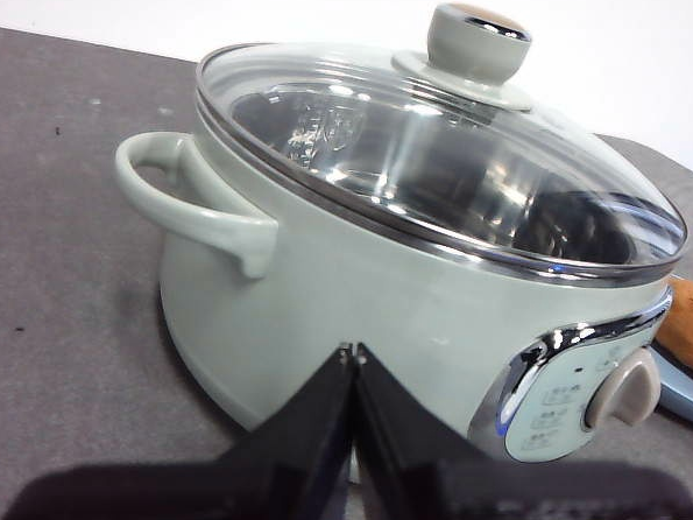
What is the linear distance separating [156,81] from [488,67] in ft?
1.586

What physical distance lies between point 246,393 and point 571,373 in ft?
0.430

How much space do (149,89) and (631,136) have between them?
927mm

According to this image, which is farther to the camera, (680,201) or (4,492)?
(680,201)

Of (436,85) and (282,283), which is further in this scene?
(436,85)

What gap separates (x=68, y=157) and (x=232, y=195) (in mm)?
286

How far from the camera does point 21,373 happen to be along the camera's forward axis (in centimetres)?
24.8

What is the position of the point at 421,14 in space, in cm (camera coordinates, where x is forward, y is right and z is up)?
(78.9, 11.2, 36.7)

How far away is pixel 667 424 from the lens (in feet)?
1.149

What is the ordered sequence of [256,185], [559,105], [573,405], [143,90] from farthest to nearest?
[559,105] > [143,90] > [573,405] > [256,185]

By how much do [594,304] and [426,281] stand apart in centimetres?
6.6

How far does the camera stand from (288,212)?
0.599 ft

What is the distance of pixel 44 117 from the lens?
0.462m

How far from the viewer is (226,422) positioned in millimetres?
258

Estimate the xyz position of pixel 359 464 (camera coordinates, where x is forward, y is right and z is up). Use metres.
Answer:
(0.113, 0.003, -0.044)

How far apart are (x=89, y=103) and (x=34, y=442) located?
1.253 ft

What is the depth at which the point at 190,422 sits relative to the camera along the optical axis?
0.825 feet

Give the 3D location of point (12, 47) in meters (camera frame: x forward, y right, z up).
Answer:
(0.573, -0.361, 0.230)

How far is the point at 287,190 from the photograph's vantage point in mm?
181

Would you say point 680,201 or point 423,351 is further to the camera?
point 680,201

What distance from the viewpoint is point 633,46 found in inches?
36.76

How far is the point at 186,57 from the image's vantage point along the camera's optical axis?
721 mm

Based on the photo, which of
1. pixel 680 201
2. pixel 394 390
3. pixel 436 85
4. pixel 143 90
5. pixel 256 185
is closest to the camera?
pixel 394 390
